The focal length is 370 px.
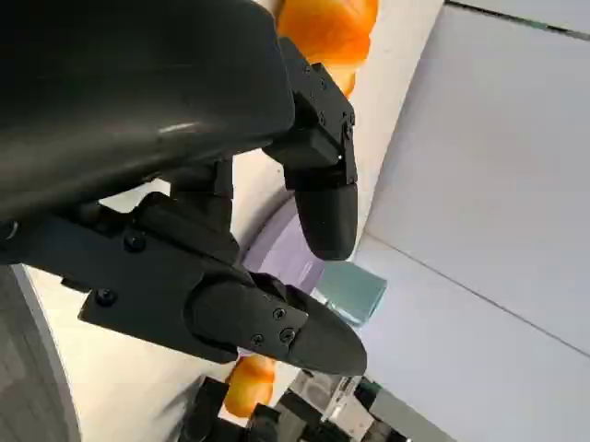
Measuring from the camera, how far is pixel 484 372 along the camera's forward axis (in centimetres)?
68.4

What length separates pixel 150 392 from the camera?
297 millimetres

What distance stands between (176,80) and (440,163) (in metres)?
0.579

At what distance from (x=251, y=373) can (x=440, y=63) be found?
0.501 m

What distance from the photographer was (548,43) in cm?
44.5

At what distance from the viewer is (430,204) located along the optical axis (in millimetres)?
618

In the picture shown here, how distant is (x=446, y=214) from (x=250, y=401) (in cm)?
42.0

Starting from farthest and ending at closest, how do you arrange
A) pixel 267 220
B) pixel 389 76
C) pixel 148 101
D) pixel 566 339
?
pixel 566 339, pixel 389 76, pixel 267 220, pixel 148 101

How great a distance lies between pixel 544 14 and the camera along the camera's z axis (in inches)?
17.27

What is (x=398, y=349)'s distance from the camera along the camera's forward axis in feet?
2.638

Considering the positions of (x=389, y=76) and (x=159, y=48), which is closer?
(x=159, y=48)

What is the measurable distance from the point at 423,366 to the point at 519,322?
24.9cm

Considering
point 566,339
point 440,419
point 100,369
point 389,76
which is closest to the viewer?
point 100,369

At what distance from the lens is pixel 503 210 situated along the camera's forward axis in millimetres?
546

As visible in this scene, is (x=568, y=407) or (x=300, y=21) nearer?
(x=300, y=21)

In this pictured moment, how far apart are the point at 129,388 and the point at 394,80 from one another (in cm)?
45.4

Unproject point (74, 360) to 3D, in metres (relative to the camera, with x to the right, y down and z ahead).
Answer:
(-0.128, 0.079, 0.204)

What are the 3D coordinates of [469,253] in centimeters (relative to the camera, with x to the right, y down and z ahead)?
(28.5, 5.3, 60.7)

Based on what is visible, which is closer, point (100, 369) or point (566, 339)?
point (100, 369)

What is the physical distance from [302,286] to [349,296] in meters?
0.132

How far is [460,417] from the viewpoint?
0.770 meters

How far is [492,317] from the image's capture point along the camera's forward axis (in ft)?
2.053

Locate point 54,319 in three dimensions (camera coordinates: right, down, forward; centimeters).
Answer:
(-12.2, 4.9, 17.9)
